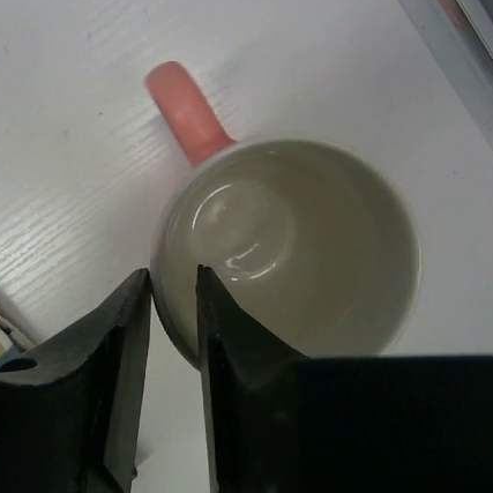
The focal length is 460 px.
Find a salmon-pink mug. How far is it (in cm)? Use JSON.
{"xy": [298, 226], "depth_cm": 18.3}
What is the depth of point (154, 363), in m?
0.24
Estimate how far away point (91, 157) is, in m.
0.23
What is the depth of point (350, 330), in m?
0.17
